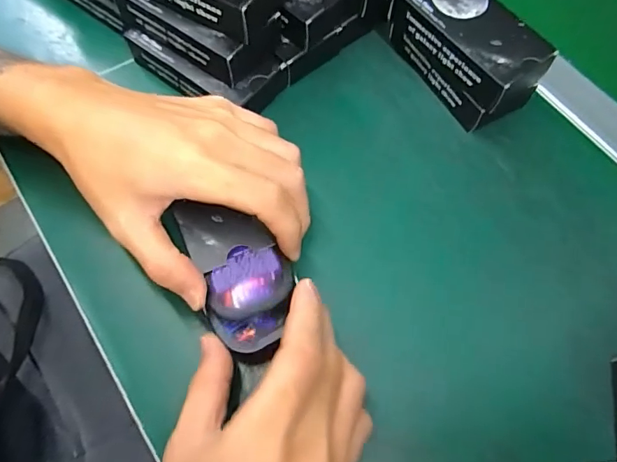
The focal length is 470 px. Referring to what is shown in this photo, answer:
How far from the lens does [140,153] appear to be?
9.28 inches

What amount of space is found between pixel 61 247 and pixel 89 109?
0.319 feet

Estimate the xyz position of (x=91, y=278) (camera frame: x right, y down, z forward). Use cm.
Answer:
(-13.2, 2.8, 29.3)

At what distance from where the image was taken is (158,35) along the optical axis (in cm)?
31.6

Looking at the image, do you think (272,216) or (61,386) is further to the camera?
(61,386)

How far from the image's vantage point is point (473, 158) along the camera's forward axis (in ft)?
1.039

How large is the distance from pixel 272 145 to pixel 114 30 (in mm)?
198

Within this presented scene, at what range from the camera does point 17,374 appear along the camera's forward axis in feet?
1.366

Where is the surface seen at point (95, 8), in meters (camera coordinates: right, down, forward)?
(-0.163, -0.171, 0.358)

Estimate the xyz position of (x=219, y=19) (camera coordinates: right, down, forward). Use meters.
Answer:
(-0.054, -0.129, 0.281)

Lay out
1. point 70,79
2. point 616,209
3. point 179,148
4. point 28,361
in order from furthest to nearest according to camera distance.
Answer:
1. point 28,361
2. point 616,209
3. point 70,79
4. point 179,148

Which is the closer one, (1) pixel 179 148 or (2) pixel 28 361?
(1) pixel 179 148

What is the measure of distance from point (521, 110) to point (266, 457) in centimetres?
28.9

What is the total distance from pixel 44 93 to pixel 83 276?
0.360ft

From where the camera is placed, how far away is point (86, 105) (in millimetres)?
247

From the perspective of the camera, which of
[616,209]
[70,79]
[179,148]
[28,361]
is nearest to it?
[179,148]

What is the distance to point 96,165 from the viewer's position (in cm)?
23.9

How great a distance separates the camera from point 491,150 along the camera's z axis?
0.318 metres

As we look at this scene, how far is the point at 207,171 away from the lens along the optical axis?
226 mm

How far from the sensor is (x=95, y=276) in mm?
293

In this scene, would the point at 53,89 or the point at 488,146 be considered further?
the point at 488,146

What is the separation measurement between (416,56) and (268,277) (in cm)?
20.4

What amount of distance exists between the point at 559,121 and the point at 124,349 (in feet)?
1.086
